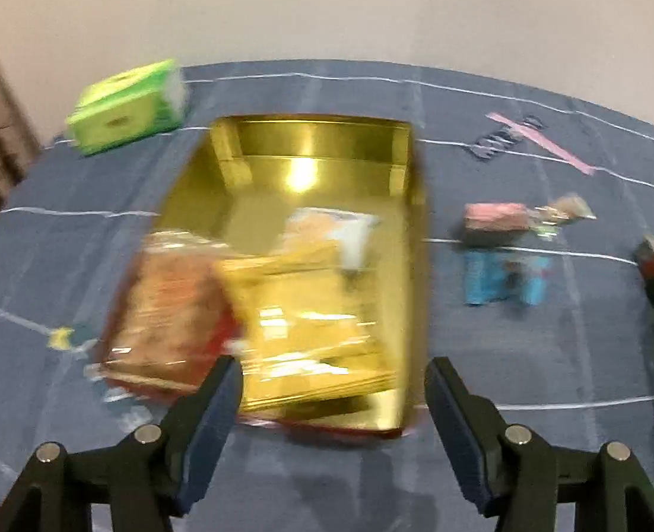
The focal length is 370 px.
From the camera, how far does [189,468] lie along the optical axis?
6.5 cm

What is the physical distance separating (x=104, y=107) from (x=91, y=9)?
29.4 centimetres

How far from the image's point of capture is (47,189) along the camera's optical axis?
0.34 metres

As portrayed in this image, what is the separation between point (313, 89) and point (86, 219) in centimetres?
29.5

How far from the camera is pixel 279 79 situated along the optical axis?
42.0 cm

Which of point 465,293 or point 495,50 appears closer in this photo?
point 465,293

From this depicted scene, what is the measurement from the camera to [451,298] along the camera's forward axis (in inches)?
9.41

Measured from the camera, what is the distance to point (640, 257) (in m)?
0.24

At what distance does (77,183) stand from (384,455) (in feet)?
1.33

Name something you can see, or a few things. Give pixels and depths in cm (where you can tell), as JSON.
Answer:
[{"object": "yellow packet", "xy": [304, 329], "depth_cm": 17.1}, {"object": "orange-brown packet", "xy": [173, 312], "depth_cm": 17.7}, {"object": "dark red toffee tin", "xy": [413, 234]}, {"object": "green tissue pack", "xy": [126, 116], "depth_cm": 33.6}]

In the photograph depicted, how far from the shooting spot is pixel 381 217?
0.28 m

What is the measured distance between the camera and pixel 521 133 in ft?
1.13

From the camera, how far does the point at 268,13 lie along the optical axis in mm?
406

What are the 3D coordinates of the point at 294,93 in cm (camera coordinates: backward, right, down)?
(-39.8, -4.0, -20.5)

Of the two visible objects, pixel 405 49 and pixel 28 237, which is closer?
pixel 28 237

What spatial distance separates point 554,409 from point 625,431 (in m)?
0.07

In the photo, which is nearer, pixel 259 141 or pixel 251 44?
pixel 259 141

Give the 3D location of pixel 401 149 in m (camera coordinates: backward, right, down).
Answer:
(-0.298, 0.064, -0.100)
